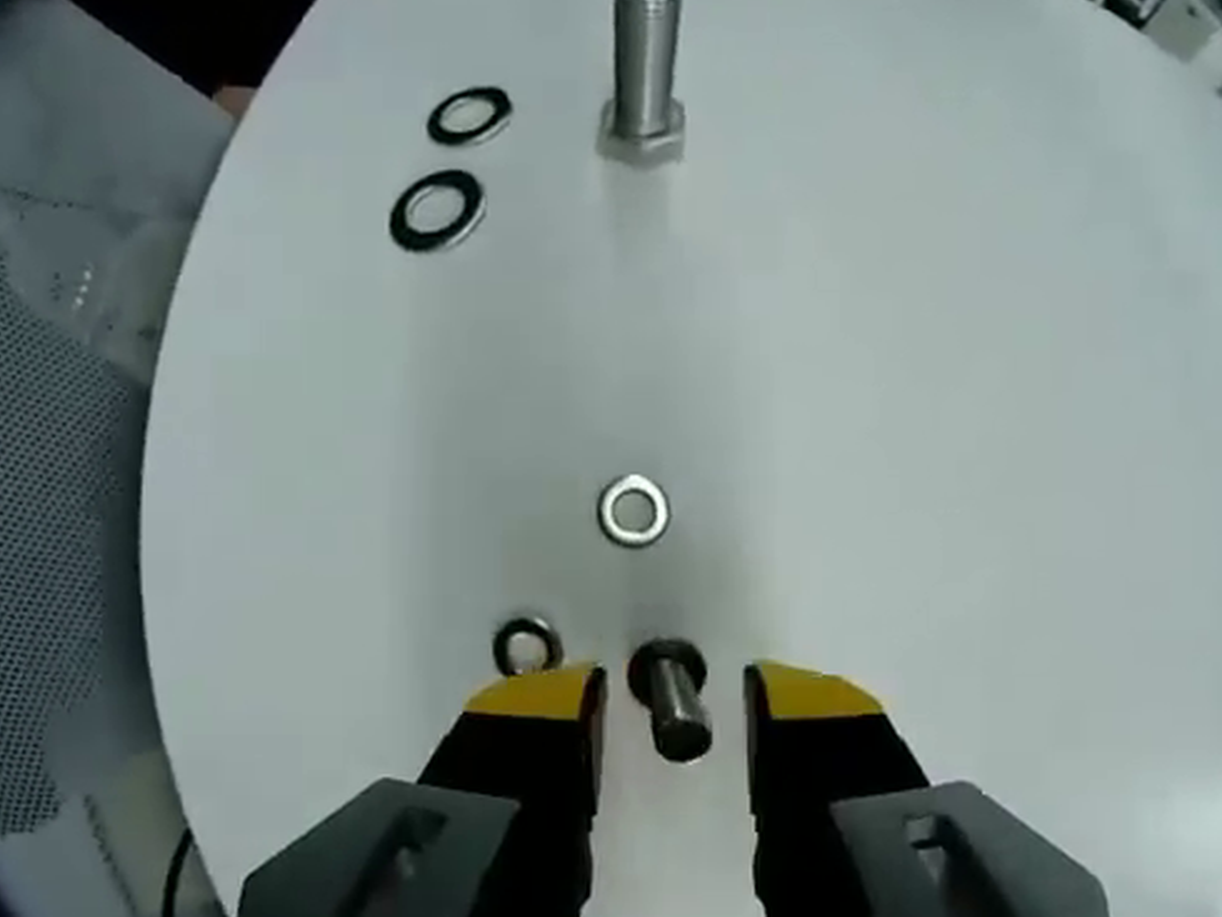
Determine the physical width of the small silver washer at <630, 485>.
About 1.9 cm.
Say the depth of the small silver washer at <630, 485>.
About 14.2 cm.
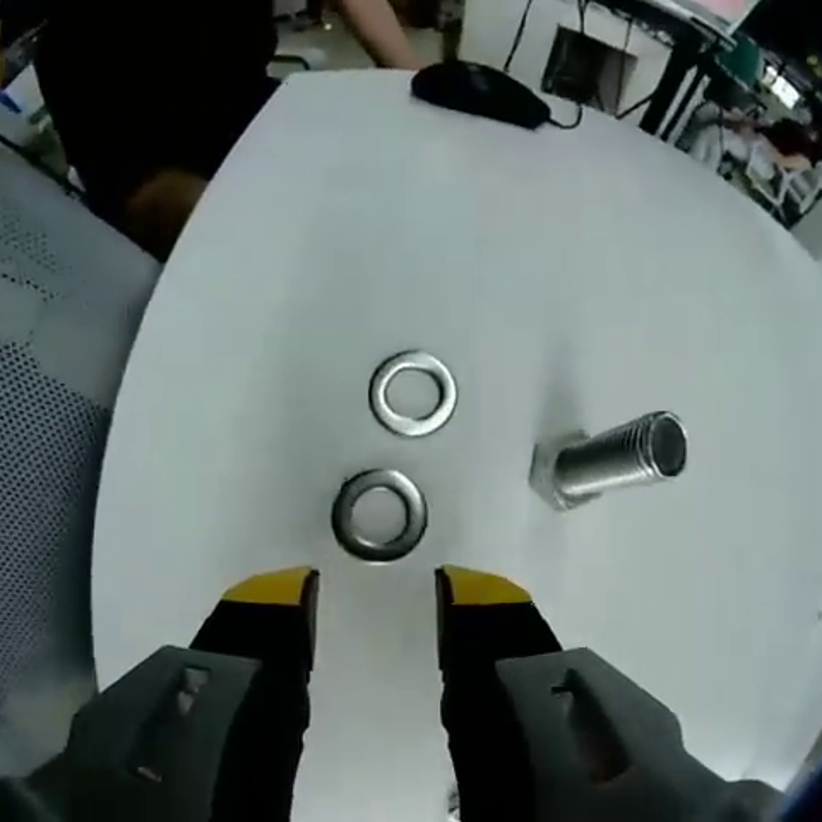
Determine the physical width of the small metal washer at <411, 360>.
About 3.5 cm.
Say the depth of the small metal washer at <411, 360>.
About 15.0 cm.
